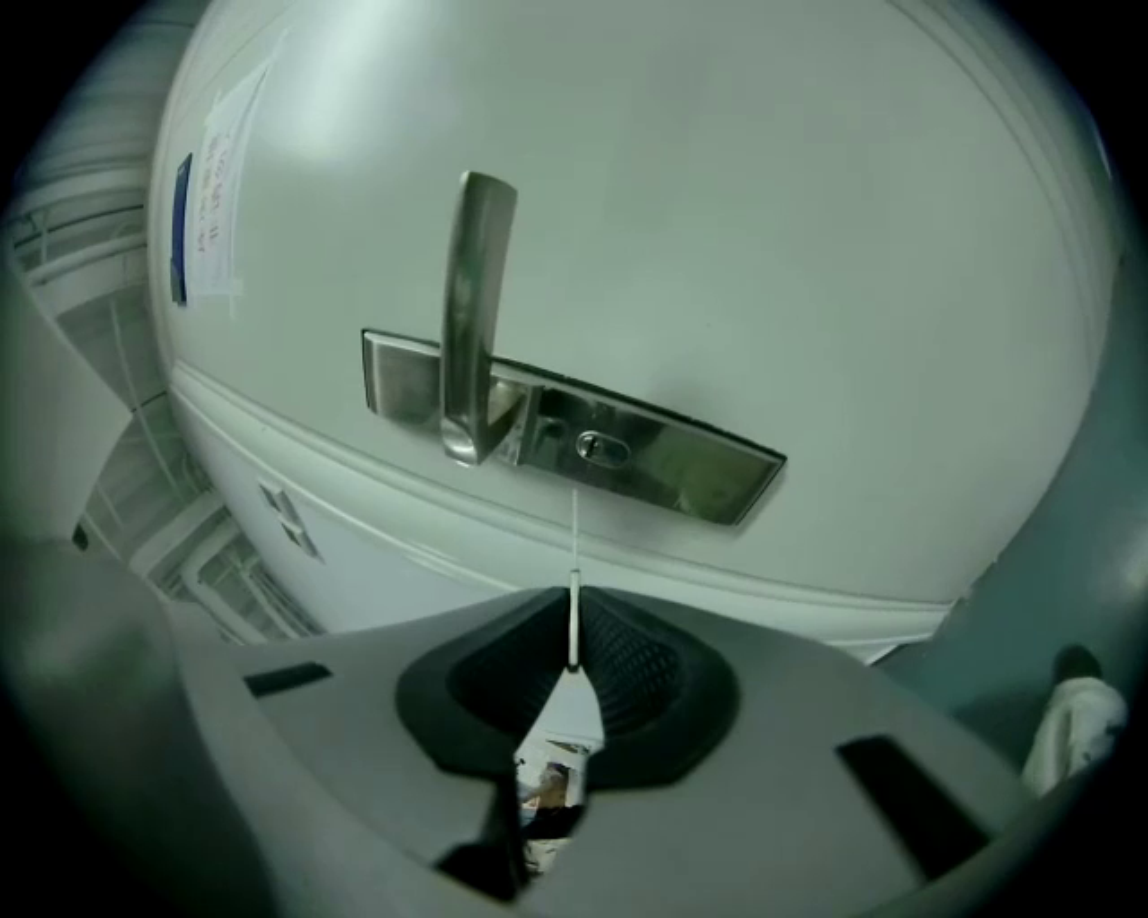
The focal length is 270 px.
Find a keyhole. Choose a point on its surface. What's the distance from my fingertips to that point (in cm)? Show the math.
Where the fingertips would meet: at (560, 583), depth ≈ 10.7 cm
Keyhole: at (601, 450), depth ≈ 17.5 cm
Ahead = object depth - fingertip depth = 17.5 - 10.7 = 6.8 cm
Right of the fingertips ≈ 2.3 cm
Down from the fingertips ≈ -5.6 cm
Total distance = sqrt(ahead^2 + right^2 + down^2) = sqrt(6.8^2 + 2.3^2 + (-5.6)^2) = 9.1 cm
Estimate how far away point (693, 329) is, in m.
0.136
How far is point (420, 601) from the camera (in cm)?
37.7
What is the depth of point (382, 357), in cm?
16.4
